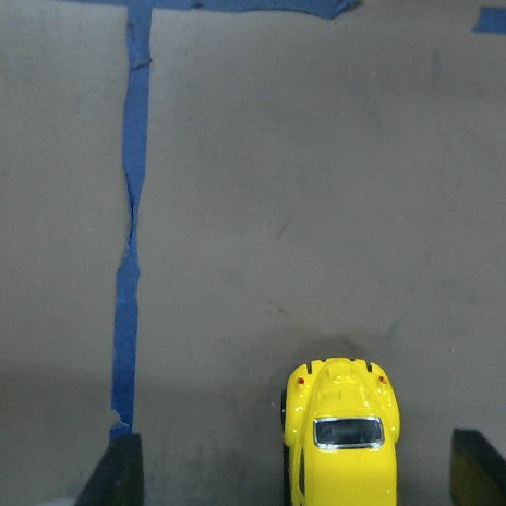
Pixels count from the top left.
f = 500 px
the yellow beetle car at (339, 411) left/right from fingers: right by 2.0 cm
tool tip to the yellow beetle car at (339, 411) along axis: 3.4 cm
